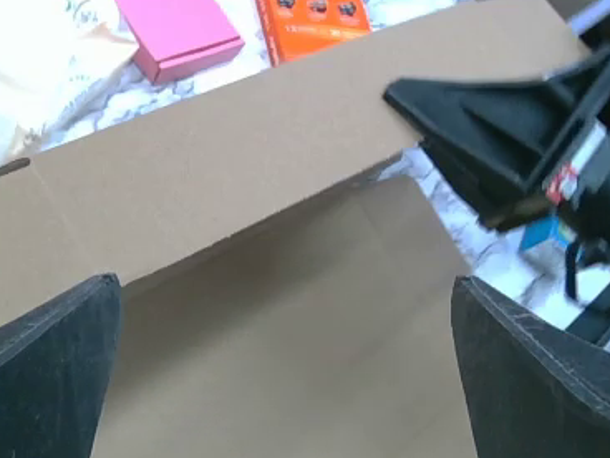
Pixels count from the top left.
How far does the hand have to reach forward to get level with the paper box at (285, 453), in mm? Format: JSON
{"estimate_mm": 66}
